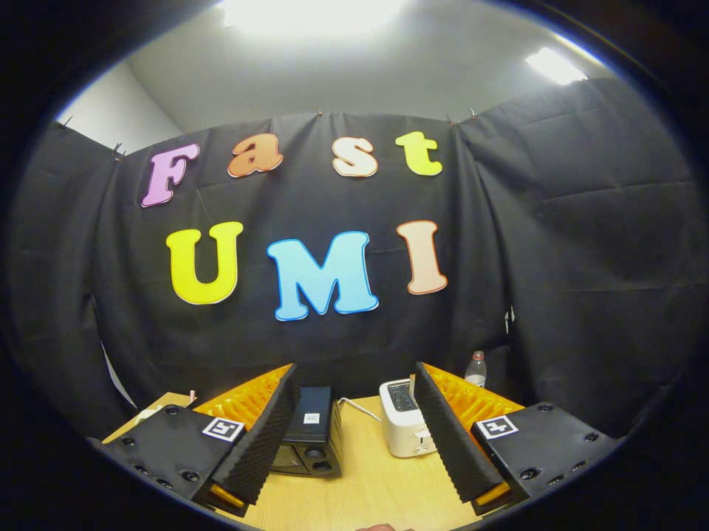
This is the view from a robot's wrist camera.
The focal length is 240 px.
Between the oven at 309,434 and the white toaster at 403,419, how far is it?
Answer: 177 mm.
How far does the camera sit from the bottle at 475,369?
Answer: 507 mm.
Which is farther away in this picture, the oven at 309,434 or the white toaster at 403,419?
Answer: The white toaster.
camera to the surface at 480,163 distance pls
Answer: 889 mm.
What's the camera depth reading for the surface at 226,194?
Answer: 770 mm.
